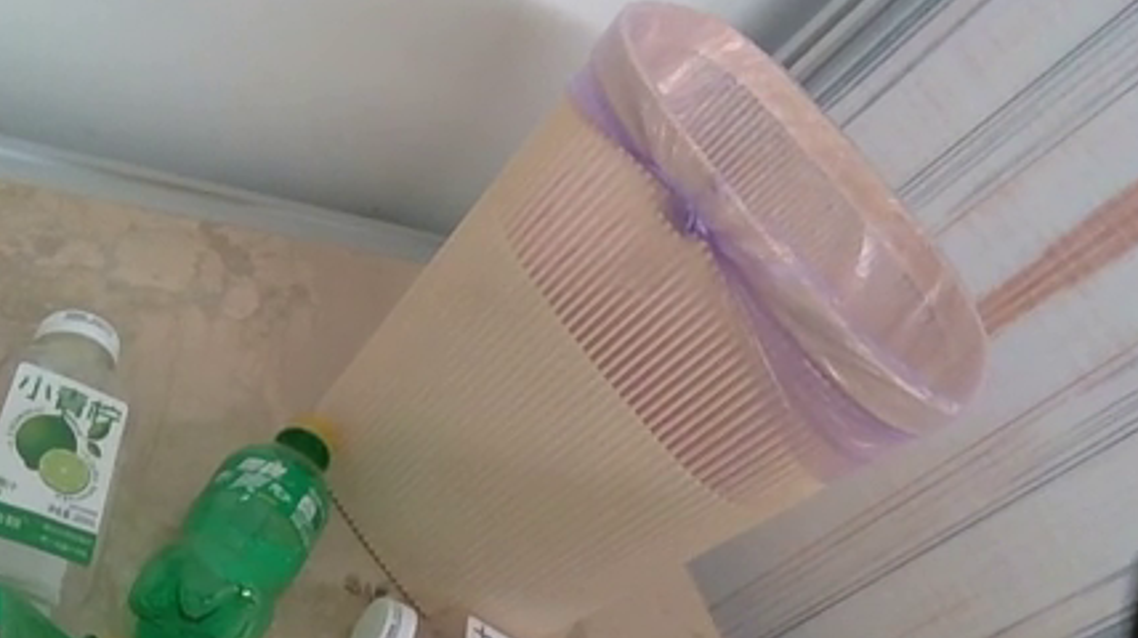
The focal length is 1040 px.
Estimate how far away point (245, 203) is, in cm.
73.9
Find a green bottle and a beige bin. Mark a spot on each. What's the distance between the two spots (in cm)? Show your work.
Green bottle: at (208, 591), depth ≈ 45.2 cm
Beige bin: at (687, 317), depth ≈ 46.4 cm
Offset across the image ≈ 24.3 cm
Depth offset = 46.4 - 45.2 = 1.2 cm
Total distance = sqrt(offset across the image^2 + depth offset^2) = sqrt(24.3^2 + 1.2^2) = 24.3 cm
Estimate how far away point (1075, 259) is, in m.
0.704
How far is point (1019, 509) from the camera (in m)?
0.720
